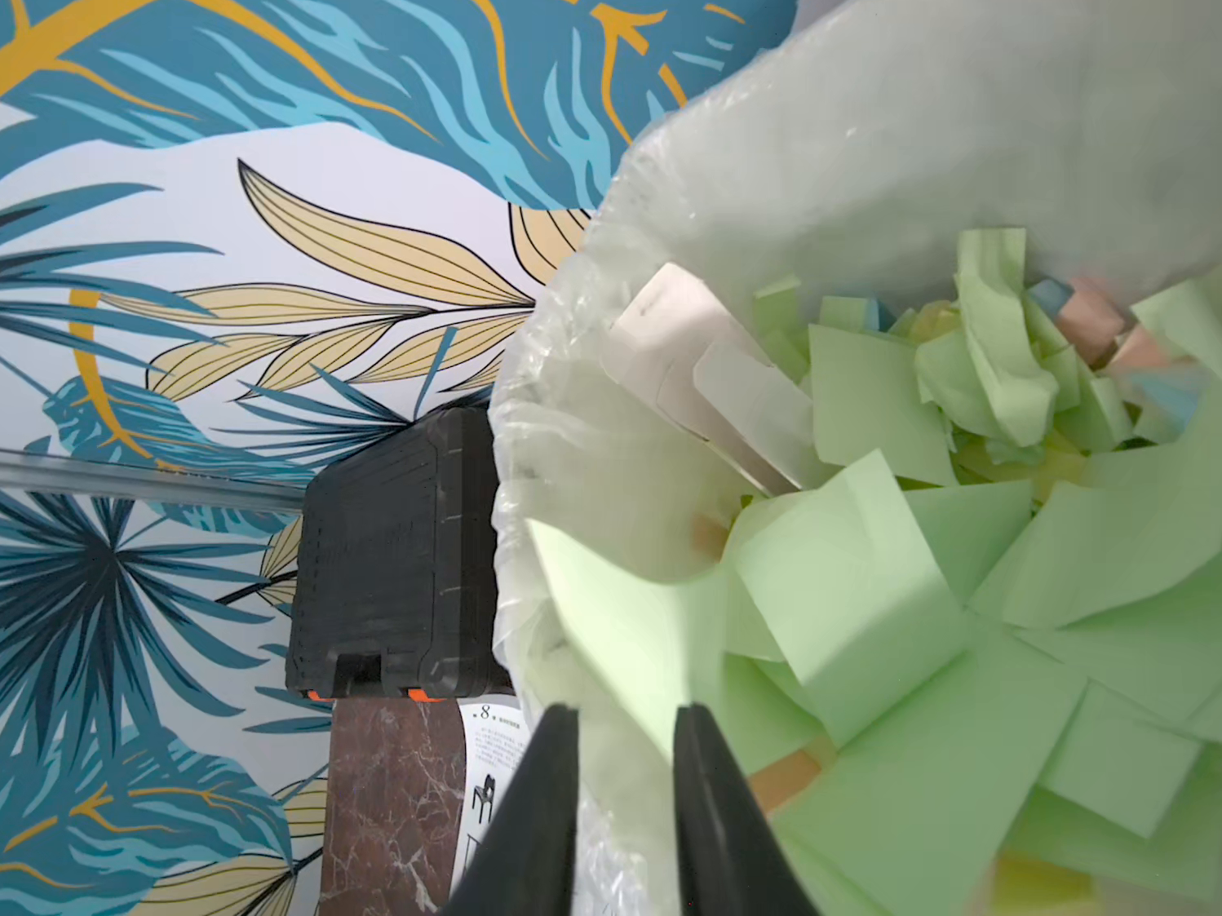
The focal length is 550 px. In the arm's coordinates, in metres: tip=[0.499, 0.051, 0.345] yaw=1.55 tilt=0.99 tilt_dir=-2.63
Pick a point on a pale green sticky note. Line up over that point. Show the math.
Pale green sticky note: at (905, 816)
Where the gripper would land: (812, 689)
Gap right in the image ≈ 0.024 m
Gap up in the image ≈ -0.025 m
Image right, in the arm's axes = (cos(yaw), sin(yaw)) = (cos(1.55), sin(1.55)) = (0.021, 1.000)
Image up, in the arm's axes = (-sin(yaw), cos(yaw)) = (-1.000, 0.021)
Move = gap right × image right + gap up × image up = 0.024 × (0.021, 1.000) + (-0.025) × (-1.000, 0.021) = (0.026, 0.023) m
Target = tip + move = (0.499, 0.051) + (0.026, 0.023) = (0.525, 0.074) m
Length of the move = √(0.026² + 0.023²) = 0.035 m
Lined up before the move (within 0.02 m)? 0.035 ≥ 0.02, so no
